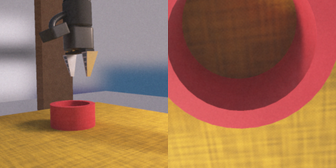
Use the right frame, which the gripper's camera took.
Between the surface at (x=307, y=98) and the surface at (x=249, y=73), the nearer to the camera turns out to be the surface at (x=307, y=98).
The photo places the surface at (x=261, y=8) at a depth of 0.181 meters.
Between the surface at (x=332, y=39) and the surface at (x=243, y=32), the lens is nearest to the surface at (x=332, y=39).
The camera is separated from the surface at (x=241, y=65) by 0.196 meters.
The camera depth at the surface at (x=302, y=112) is 0.214 meters.
